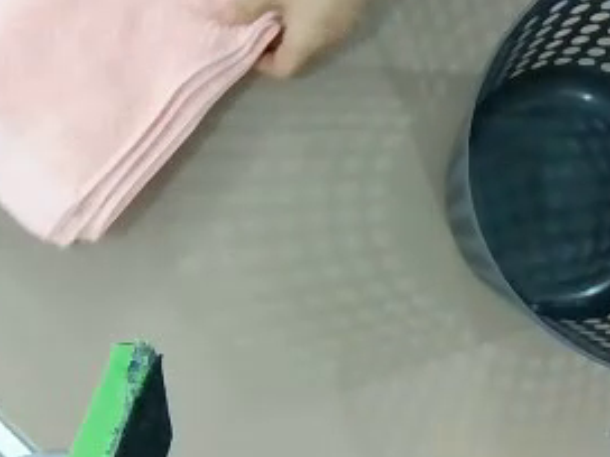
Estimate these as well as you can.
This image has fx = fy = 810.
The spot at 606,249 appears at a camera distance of 0.643m.
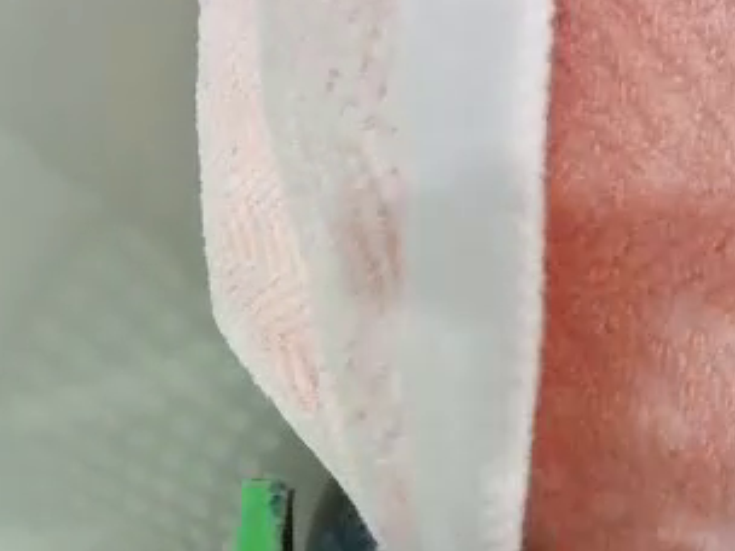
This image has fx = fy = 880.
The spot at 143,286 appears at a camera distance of 0.488m.
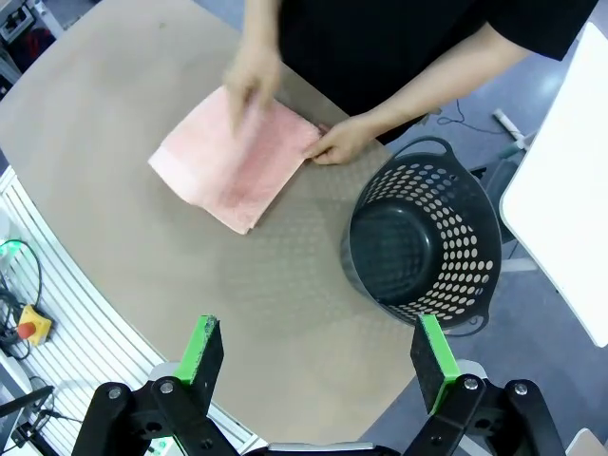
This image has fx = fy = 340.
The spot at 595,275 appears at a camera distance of 0.712m.
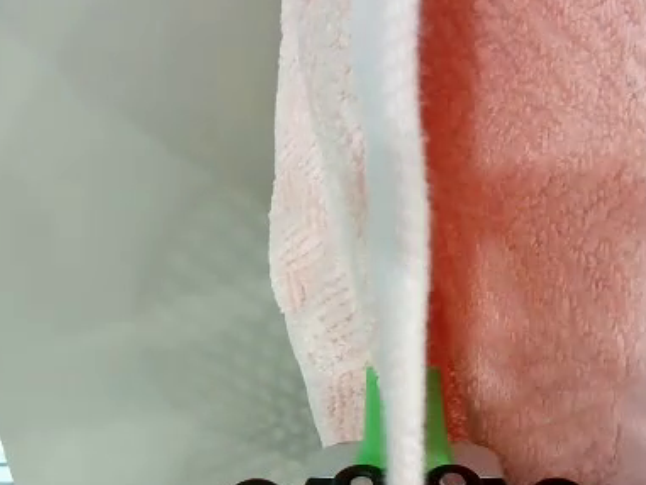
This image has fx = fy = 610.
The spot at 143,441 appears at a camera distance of 0.530m.
